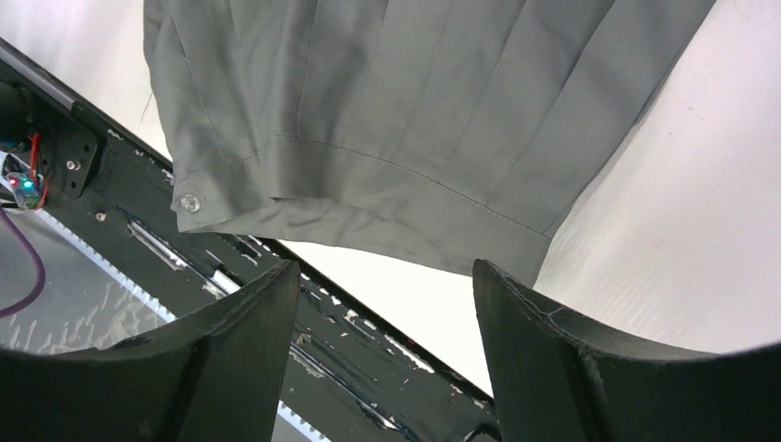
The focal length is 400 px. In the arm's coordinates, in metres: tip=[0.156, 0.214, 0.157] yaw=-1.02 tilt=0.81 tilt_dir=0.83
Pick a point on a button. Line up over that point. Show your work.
Button: pixel (191, 203)
Going straight down, the gripper lands at: (440, 224)
Gap right in the image ≈ -0.196 m
Gap up in the image ≈ 0.014 m
Image right, in the arm's axes = (cos(yaw), sin(yaw)) = (cos(-1.02), sin(-1.02)) = (0.523, -0.852)
Image up, in the arm's axes = (-sin(yaw), cos(yaw)) = (0.852, 0.523)
Move = gap right · image right + gap up · image up = -0.196 · (0.523, -0.852) + 0.014 · (0.852, 0.523) = (-0.091, 0.174) m
Target = tip + move = (0.156, 0.214) + (-0.091, 0.174) = (0.065, 0.388) m
Distance to move = √((-0.091)² + 0.174²) = 0.196 m
Already lined up (within 0.02 m)? 0.196 ≥ 0.02, so no
